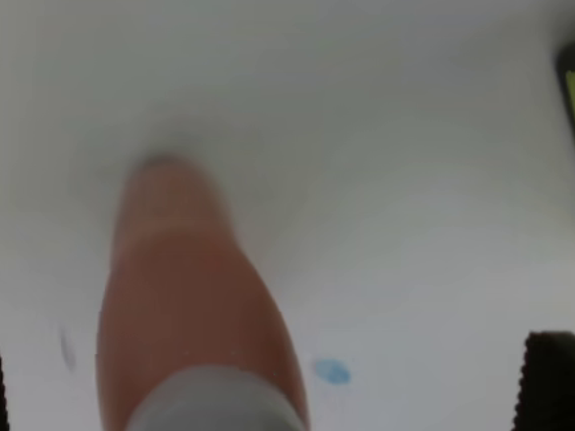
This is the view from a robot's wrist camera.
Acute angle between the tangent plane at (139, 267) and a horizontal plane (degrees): 80
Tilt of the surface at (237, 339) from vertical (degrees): 14
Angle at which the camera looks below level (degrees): 74
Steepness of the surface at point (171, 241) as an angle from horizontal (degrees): 84
